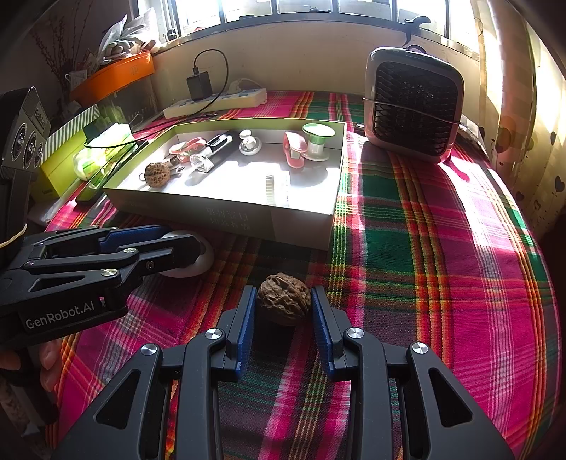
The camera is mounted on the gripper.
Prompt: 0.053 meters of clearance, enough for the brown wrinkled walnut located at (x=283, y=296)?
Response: Yes

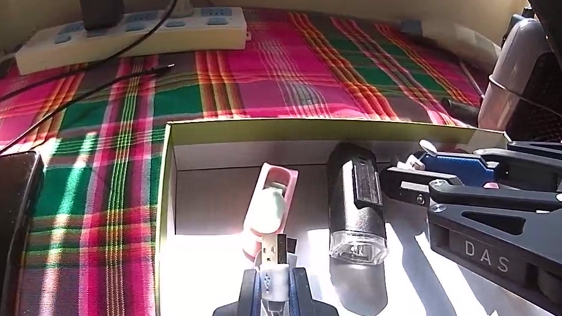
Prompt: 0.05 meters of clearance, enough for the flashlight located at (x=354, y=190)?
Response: Yes

